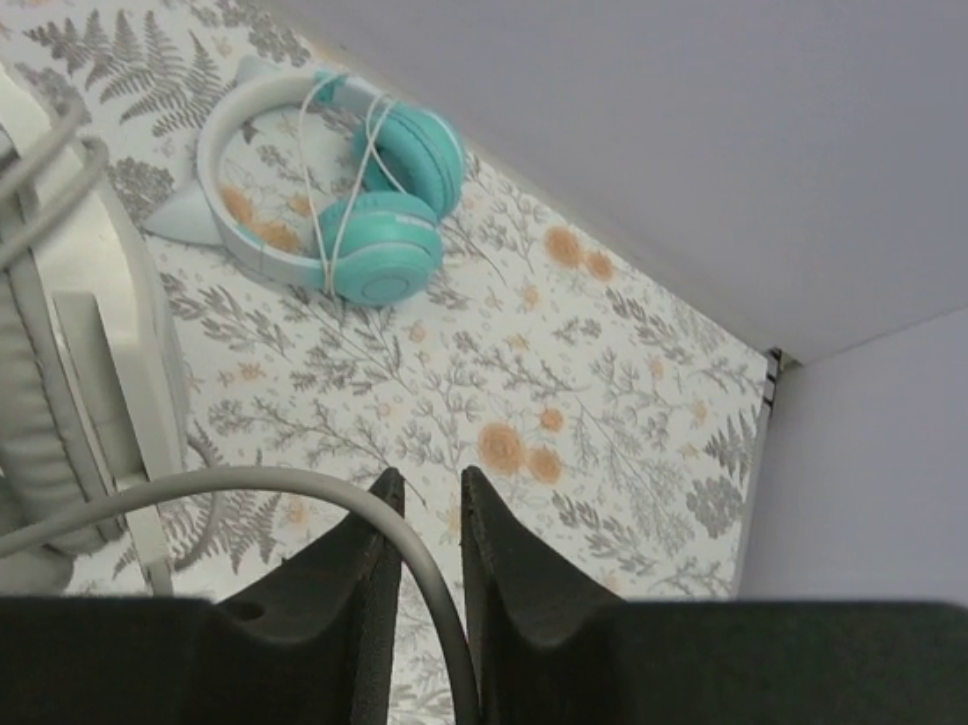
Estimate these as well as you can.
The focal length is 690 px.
<question>Suppose a depth sensor read the teal headphones as exactly as far away as the padded ear cup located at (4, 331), and the reading for the padded ear cup was accurate. Was the reading for the teal headphones too low or too high?</question>
<answer>Too low.</answer>
<question>Moving straight at a fixed speed, which of the teal headphones or the padded ear cup would take the camera fewer seconds to touch?</question>
<answer>The padded ear cup.</answer>
<question>If someone meant to list the teal headphones and the padded ear cup from left to right but mistakenly went right to left, which would they name first, the teal headphones or the padded ear cup?</question>
<answer>The teal headphones.</answer>
<question>If the teal headphones slid steadily rightward across the picture while the padded ear cup stayed put, would their side-to-side gap shrink at first?</question>
<answer>No.</answer>
